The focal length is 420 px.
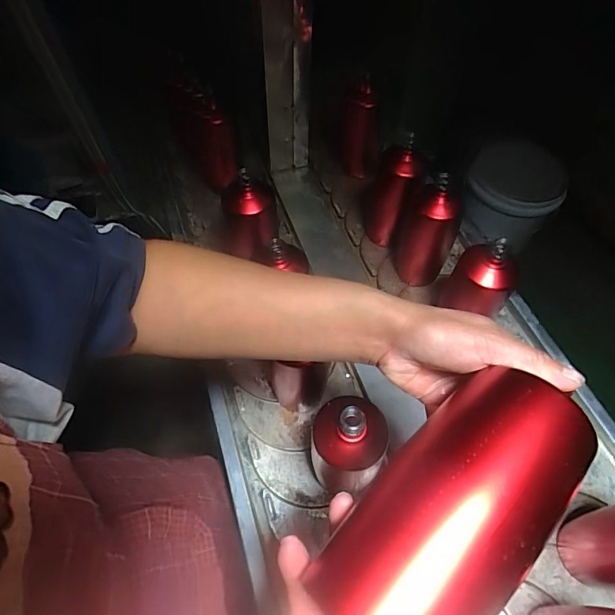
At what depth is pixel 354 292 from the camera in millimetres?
304

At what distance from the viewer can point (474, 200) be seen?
4.421ft

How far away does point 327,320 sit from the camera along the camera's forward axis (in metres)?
0.304

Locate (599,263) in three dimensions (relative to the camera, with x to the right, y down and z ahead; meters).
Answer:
(0.899, -0.134, 1.306)

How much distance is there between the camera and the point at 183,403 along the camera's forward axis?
106.4 centimetres

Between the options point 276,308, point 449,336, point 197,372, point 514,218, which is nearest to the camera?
point 449,336

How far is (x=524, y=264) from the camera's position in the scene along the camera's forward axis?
1.490 meters

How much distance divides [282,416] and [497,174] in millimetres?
1019

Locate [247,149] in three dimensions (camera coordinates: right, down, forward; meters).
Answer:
(-0.119, -0.313, 0.841)

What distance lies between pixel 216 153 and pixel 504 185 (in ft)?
2.961

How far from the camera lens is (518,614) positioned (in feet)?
1.629

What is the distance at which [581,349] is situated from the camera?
1428 mm

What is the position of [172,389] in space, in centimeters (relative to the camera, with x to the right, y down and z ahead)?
(-33.8, 20.4, 106.3)

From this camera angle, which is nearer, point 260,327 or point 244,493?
point 260,327

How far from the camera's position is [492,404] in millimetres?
247

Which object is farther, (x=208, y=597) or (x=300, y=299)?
(x=208, y=597)

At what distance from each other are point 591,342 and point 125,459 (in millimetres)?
1489

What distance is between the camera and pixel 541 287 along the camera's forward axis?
1.475 meters

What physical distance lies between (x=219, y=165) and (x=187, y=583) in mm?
672

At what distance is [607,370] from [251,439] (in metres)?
1.322

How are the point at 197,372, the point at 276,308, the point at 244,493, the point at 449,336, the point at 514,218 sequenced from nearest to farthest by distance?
the point at 449,336 < the point at 276,308 < the point at 244,493 < the point at 197,372 < the point at 514,218

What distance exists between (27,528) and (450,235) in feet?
2.069
